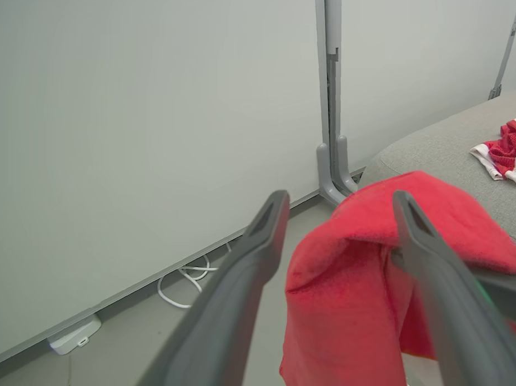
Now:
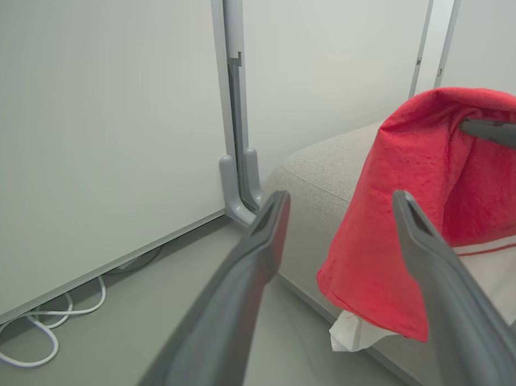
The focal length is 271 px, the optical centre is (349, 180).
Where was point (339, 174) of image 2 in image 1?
[437, 172]
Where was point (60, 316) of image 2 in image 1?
[201, 271]
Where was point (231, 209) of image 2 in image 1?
[324, 190]
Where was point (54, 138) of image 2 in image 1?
[200, 136]
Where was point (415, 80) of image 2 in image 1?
[507, 52]
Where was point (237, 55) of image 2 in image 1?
[334, 51]
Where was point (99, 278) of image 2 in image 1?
[227, 244]
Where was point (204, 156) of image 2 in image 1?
[305, 144]
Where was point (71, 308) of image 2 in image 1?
[209, 265]
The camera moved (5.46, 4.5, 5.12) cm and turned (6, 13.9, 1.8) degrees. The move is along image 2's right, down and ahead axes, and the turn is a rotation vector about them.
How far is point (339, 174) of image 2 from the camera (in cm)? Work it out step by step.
Match in image 1: (437, 172)
Lens distortion: small
With the camera's turn undone = (437, 172) rotated by (-6, -13.9, -1.8) degrees = (369, 199)
Shift in x = 369 - 339 = 30 px
Pixels from centre = 369 - 349 = 20 px
Depth = (focal length * move right - pixels from centre * move ahead) / shift = (271 * 5.46 - 20 * 5.12) / 30 = (1479.66 - 102.4) / 30 = 1377.26 / 30 = 45.9 cm
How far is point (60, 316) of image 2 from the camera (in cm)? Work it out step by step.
Match in image 1: (201, 271)
Lens distortion: too large to triangulate
Depth by eye ≈ 52.2 cm
